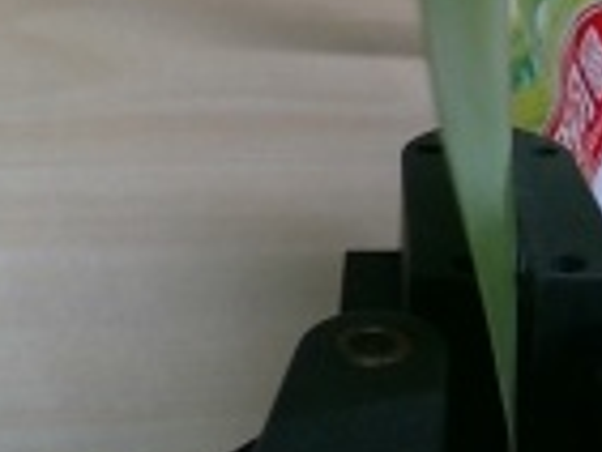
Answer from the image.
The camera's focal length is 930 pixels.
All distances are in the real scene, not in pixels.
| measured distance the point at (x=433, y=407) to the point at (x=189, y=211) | 6.0 inches |
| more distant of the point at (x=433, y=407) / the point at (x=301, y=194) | the point at (x=301, y=194) |
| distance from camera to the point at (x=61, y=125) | 8.7 inches |
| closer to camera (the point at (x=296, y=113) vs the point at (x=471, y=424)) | the point at (x=471, y=424) |
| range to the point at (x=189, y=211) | 8.5 inches |
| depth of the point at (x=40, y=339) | 7.6 inches |
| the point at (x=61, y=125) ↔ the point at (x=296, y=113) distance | 2.2 inches |
